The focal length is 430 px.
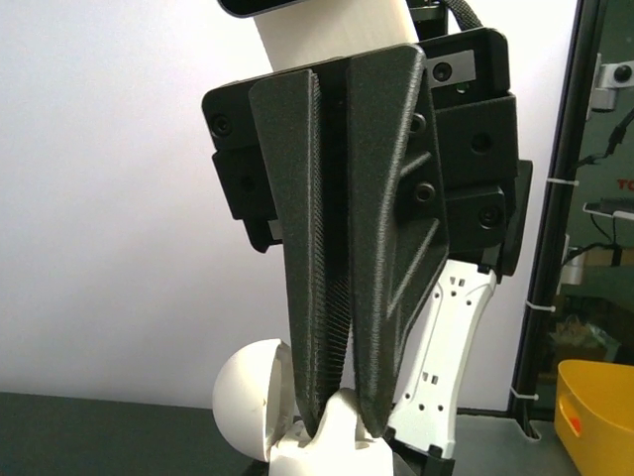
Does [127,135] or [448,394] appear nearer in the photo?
[448,394]

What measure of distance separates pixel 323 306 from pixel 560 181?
0.685 m

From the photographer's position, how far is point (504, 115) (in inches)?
5.36

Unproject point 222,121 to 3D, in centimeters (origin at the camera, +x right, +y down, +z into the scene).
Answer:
(-3.1, -3.8, 14.3)

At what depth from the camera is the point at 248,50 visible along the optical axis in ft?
2.195

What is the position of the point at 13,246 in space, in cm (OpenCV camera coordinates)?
(-51.6, 1.4, 74.2)

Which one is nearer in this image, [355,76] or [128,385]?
[355,76]

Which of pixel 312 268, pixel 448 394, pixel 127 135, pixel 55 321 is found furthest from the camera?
pixel 55 321

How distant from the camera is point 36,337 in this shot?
2.521ft

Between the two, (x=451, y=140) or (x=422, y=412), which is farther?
(x=422, y=412)

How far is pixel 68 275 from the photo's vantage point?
0.747m

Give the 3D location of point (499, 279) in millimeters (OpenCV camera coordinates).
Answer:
(199, 45, 461)

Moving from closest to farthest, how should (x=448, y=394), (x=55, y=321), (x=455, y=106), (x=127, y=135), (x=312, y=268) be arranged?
(x=312, y=268) < (x=455, y=106) < (x=448, y=394) < (x=127, y=135) < (x=55, y=321)

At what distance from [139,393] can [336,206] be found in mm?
791

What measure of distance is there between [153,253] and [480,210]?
2.223 ft

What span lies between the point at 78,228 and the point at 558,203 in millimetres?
784

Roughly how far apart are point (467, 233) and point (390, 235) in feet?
0.192

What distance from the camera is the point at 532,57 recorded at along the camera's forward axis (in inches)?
25.43

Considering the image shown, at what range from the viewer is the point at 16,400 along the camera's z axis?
0.715 meters

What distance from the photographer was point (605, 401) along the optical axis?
692 mm

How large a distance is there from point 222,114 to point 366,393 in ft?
0.325

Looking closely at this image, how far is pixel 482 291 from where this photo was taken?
445 mm

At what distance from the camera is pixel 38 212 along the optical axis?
2.392 ft
